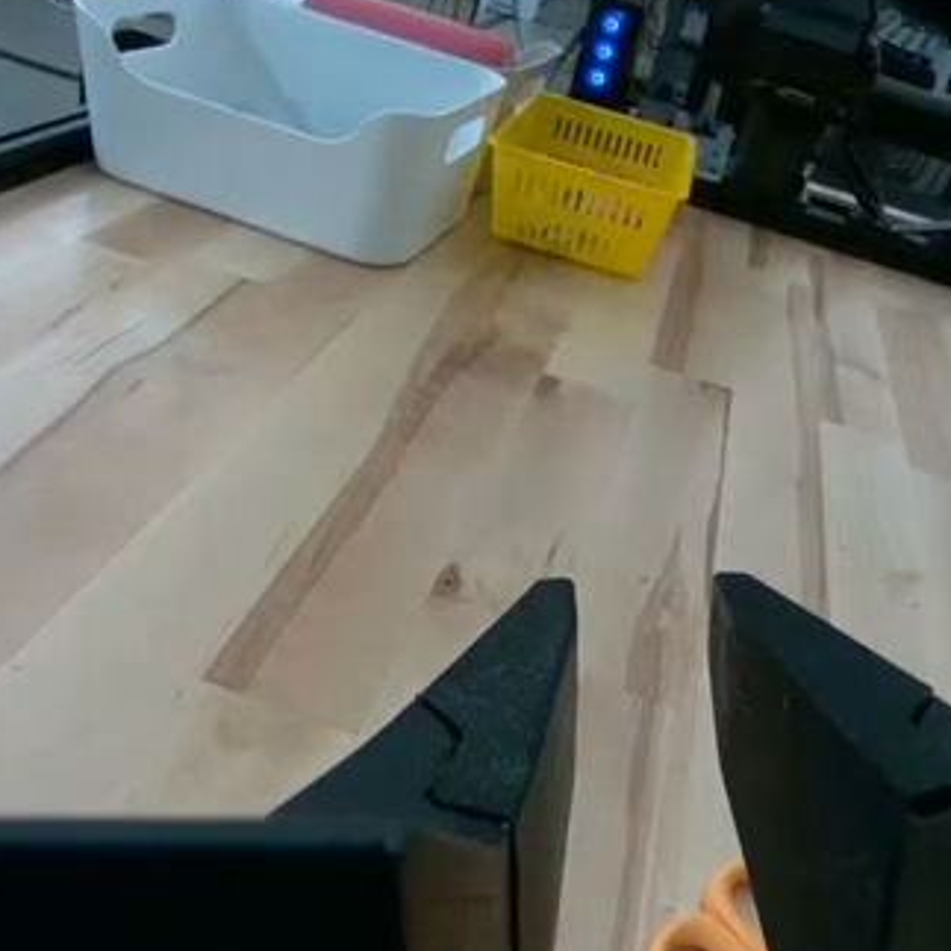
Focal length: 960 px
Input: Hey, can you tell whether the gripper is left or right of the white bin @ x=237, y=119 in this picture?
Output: right
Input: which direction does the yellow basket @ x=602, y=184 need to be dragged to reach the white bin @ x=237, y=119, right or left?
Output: left
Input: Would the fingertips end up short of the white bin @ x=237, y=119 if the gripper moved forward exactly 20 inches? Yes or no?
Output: No.
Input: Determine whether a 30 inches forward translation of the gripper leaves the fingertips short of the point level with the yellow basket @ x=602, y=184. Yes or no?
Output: No.
